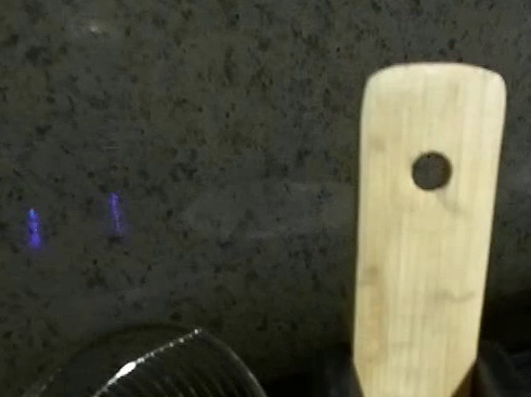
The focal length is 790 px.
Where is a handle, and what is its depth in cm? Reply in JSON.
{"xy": [435, 102], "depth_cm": 13.5}
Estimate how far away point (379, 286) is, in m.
0.148
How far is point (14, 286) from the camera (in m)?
0.387
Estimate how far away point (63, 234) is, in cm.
39.0
